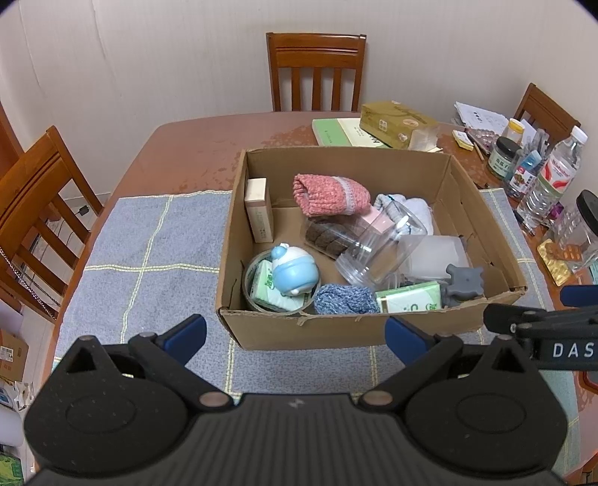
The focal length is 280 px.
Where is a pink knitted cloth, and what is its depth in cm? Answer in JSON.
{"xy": [318, 194], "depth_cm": 30.7}
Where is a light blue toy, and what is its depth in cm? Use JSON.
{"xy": [295, 274], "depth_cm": 26.1}
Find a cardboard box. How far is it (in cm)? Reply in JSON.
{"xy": [434, 178], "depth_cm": 35.8}
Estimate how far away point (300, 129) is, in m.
0.556
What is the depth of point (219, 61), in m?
0.915
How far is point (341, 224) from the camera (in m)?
0.334
